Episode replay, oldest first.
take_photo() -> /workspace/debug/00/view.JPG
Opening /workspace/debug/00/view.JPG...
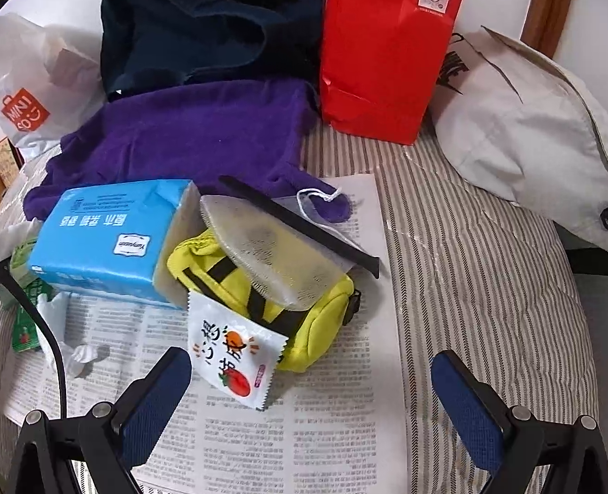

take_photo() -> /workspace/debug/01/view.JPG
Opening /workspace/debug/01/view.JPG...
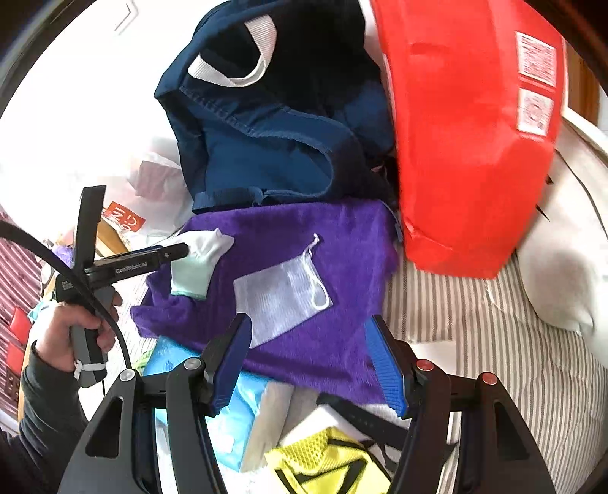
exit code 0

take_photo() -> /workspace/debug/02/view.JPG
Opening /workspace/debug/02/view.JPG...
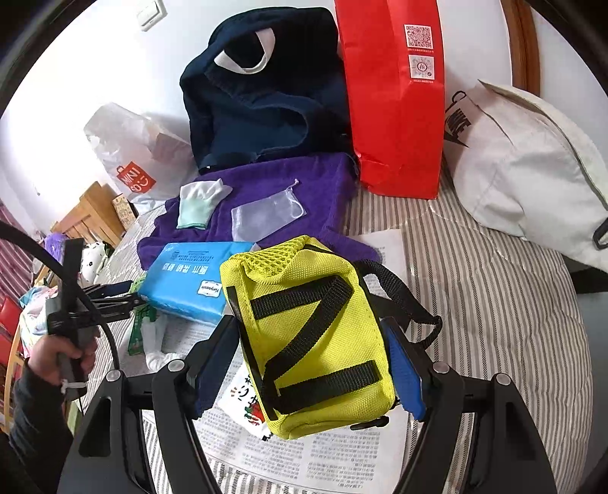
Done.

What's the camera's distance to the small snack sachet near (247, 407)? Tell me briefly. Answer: Approximately 174 millimetres.
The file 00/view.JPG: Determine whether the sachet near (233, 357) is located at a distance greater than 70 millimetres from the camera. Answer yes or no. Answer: Yes.
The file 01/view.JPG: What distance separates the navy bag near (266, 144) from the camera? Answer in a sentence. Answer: I'd say 334 millimetres.
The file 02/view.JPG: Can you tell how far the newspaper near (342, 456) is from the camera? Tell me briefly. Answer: About 132 millimetres from the camera.
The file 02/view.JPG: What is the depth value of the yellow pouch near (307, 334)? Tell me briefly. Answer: Around 105 millimetres.
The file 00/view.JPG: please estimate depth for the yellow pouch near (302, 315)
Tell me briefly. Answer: Around 146 millimetres.
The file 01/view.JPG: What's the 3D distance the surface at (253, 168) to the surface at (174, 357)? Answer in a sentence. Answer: I get 295 millimetres.
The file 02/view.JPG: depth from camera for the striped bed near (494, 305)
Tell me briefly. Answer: Roughly 177 millimetres from the viewpoint.
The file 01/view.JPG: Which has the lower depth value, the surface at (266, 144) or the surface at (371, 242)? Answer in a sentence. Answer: The surface at (371, 242) is closer to the camera.
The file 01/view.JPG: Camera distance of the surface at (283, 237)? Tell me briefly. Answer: Estimated at 316 millimetres.
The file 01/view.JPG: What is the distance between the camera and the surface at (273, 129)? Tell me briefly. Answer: Looks like 235 millimetres.
